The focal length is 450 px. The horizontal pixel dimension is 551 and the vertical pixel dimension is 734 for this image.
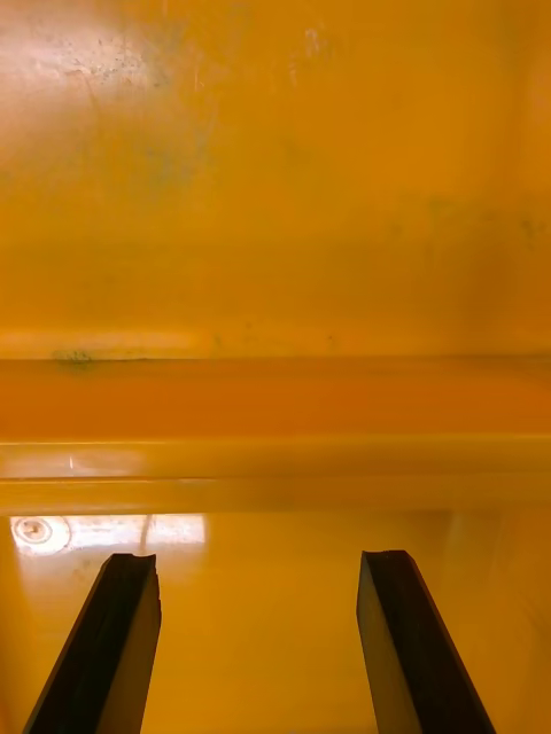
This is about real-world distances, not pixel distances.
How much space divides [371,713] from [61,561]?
223mm

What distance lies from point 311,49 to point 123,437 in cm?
15.7

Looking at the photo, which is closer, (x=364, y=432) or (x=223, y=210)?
(x=364, y=432)

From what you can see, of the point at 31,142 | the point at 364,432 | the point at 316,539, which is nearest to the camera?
the point at 364,432

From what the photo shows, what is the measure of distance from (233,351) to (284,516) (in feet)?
0.312

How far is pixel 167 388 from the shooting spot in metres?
0.185

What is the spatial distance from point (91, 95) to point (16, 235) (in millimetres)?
64

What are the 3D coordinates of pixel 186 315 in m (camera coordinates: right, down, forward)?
(-0.035, -0.018, 0.200)

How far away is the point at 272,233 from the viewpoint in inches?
7.47

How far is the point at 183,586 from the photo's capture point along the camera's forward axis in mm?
251

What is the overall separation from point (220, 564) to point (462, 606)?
145 millimetres

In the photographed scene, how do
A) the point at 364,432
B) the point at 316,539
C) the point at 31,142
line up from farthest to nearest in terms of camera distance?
the point at 316,539, the point at 31,142, the point at 364,432

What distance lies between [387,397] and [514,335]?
7.8 cm

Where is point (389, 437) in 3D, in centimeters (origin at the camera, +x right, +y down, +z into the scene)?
(4.2, 2.7, 15.1)

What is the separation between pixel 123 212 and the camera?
0.608 ft

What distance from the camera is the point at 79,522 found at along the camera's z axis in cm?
23.5

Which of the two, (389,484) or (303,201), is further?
(303,201)

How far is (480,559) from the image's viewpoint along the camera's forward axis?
0.252 meters

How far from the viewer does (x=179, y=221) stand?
0.187 metres

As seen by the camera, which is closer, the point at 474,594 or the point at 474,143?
the point at 474,143

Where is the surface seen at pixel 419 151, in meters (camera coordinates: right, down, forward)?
(0.062, -0.082, 0.181)

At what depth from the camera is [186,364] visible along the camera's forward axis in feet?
0.677

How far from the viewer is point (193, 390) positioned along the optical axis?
183 mm
